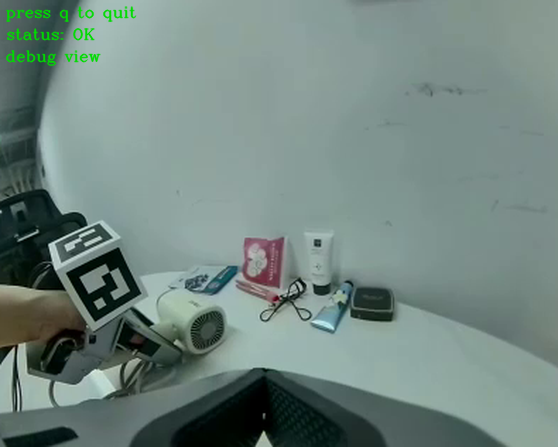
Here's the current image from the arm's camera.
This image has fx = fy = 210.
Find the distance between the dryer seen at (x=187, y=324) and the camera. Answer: 235mm
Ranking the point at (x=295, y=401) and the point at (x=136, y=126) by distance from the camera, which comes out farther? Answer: the point at (x=136, y=126)
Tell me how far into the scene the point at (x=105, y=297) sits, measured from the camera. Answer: 145mm
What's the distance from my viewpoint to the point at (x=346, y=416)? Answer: 53mm
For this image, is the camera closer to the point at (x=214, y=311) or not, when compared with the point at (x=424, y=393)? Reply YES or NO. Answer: NO
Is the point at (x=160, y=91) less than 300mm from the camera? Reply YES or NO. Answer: NO
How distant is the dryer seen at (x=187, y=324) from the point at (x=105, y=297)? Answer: 118mm
